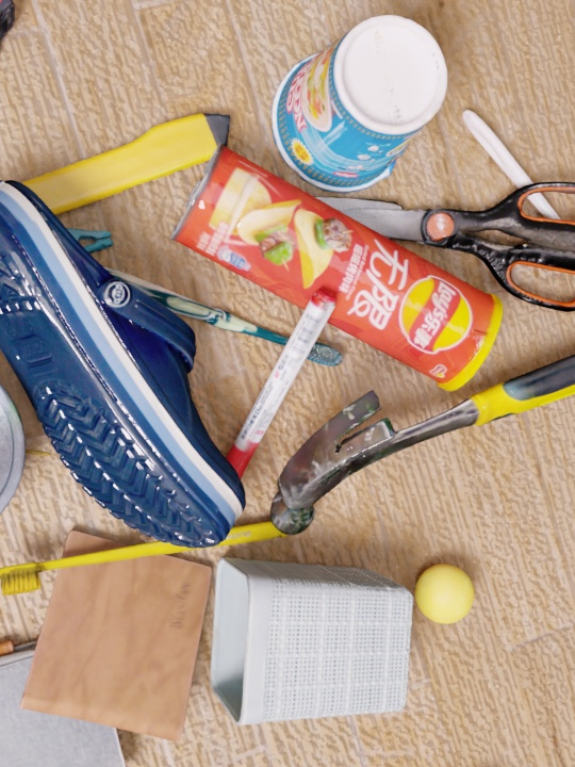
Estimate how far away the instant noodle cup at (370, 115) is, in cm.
62.3
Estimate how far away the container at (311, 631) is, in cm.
62.8
